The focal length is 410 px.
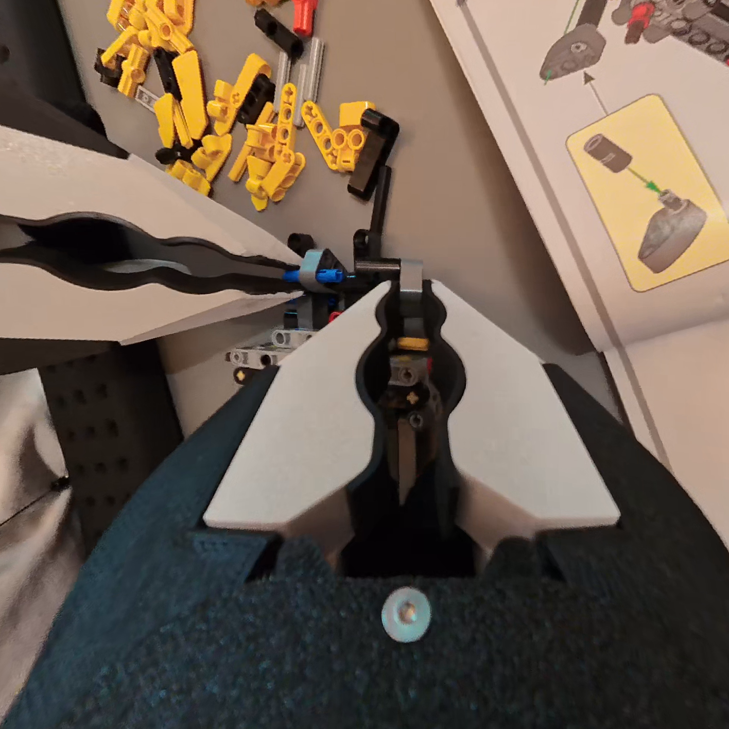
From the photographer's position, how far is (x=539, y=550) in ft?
0.20

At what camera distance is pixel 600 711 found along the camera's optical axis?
0.140ft

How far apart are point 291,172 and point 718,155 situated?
0.15 metres

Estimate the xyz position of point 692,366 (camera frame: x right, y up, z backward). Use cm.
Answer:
(9.9, 0.0, -11.3)

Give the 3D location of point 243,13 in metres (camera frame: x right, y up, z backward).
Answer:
(-0.052, 0.155, -0.177)

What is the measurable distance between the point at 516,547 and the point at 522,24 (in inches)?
5.44

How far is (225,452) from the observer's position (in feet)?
0.26

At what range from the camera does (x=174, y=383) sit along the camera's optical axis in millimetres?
257

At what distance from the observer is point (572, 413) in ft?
0.26

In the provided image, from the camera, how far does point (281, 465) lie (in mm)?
77

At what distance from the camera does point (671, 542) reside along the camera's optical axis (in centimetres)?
5.8

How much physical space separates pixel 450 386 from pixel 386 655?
0.210 ft

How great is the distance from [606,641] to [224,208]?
15.4cm

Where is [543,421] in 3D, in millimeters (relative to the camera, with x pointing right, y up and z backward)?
(36, -11, -78)

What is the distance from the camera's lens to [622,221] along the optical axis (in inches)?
3.73

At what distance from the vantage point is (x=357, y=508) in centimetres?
7.4
